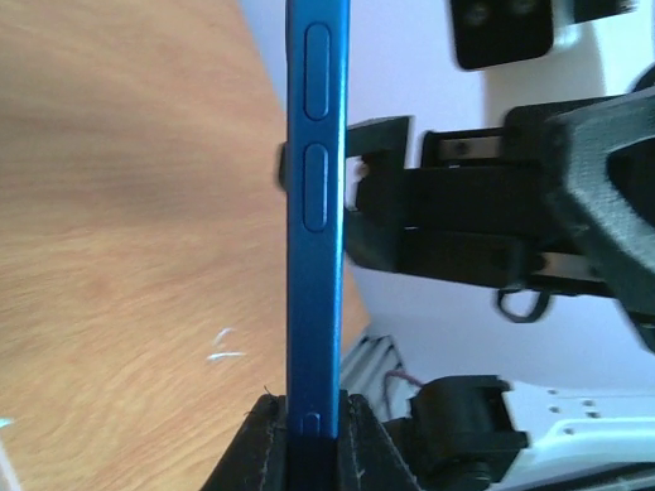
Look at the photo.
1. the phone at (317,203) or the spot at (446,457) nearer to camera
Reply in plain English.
Between the phone at (317,203) and the spot at (446,457), the one more in the foreground is the phone at (317,203).
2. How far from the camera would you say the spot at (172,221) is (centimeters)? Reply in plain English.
The spot at (172,221) is at a depth of 35.8 cm.
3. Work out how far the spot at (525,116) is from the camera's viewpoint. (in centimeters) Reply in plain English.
Along the camera's viewing axis, the spot at (525,116) is 18.3 cm out.
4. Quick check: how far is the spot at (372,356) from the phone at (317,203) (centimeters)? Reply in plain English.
The segment joining the spot at (372,356) and the phone at (317,203) has a length of 60.6 cm.
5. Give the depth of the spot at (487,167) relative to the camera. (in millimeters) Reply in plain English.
Relative to the camera, the spot at (487,167) sits at a depth of 196 mm.
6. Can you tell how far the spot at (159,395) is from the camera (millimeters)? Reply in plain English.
The camera is separated from the spot at (159,395) by 281 mm.
